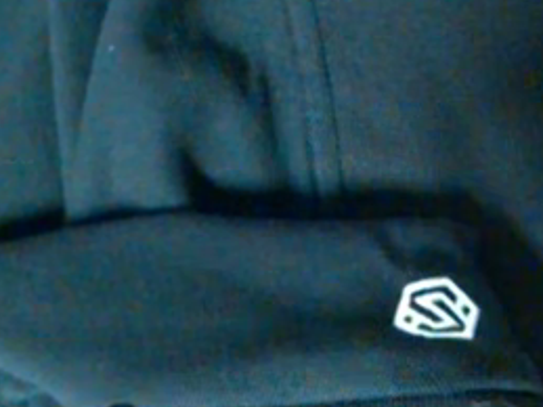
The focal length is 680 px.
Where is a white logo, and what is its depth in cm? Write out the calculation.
Location: (439, 313)
Endpoints: (400, 305), (479, 310)
Span in pixels = √((479 - 400)² + (310 - 305)²) = 79 px
Physical span ≈ 1.9 cm
Distance = focal length · physical span / span in pixels = 680 · 1.9 / 79 = 16.4 cm
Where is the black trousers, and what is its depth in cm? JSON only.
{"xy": [103, 97], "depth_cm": 18.7}
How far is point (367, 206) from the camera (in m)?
0.18
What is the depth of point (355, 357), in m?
0.16
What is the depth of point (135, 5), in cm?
18.4
